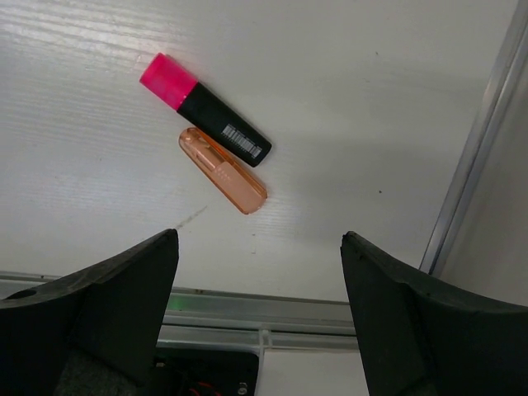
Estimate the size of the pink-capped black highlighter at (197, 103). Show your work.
Actual size ≈ 10.3 cm
Edge pixels: (149, 65), (264, 157)
Apparent size = sqrt((264 - 149)^2 + (157 - 65)^2) = 147 px
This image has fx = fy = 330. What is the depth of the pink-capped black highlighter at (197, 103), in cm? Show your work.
Depth = focal length * actual size / apparent size = 330 * 10.3 / 147 = 23.1 cm
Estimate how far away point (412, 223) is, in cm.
29.5
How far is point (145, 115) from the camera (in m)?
0.24
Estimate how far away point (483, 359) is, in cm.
5.4
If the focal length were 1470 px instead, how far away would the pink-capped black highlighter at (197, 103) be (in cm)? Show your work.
Depth = focal length * actual size / apparent size = 1470 * 10.3 / 147 = 103.0 cm
